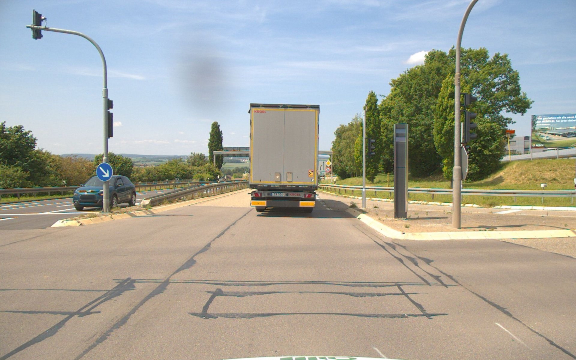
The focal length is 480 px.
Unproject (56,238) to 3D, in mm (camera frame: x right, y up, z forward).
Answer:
(-5626, -1393, 11523)

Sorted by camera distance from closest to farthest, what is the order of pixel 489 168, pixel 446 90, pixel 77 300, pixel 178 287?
pixel 77 300
pixel 178 287
pixel 446 90
pixel 489 168

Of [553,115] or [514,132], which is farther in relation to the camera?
[514,132]

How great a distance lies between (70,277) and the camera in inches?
284

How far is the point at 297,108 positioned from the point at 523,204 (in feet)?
43.5

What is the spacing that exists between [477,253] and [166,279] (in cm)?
626

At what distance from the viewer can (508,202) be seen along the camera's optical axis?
25228mm

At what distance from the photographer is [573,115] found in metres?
44.1

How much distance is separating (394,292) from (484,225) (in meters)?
8.37

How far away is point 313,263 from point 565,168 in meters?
32.3

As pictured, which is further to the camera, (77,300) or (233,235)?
(233,235)

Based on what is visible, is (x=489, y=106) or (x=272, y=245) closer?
(x=272, y=245)

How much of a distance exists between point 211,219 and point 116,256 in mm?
7350

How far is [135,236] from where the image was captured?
11813 millimetres

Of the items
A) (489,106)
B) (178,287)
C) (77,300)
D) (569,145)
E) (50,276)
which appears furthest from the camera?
(489,106)

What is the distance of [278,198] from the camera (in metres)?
18.5

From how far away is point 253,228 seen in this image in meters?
13.8

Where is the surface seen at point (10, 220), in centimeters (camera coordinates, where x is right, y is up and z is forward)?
(-1020, -149, 1752)

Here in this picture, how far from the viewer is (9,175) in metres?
35.3

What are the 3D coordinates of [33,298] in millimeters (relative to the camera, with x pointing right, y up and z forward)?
(-3168, -1419, 5927)

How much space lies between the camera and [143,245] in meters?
10.3

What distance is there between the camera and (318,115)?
17349mm

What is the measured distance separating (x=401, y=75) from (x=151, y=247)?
168 feet
